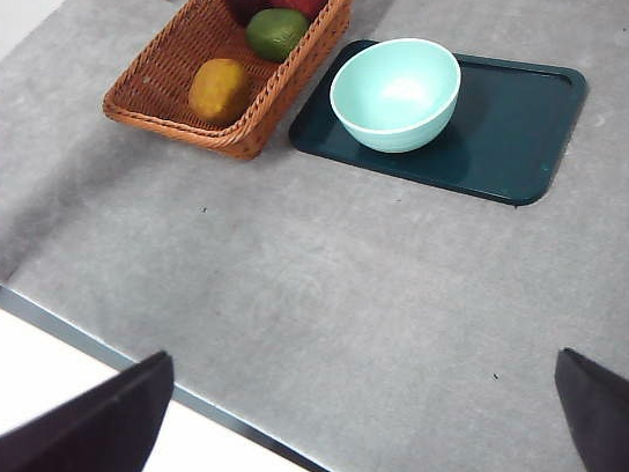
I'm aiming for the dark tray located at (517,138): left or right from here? My answer: right.
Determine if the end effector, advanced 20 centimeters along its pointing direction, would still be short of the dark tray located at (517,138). Yes
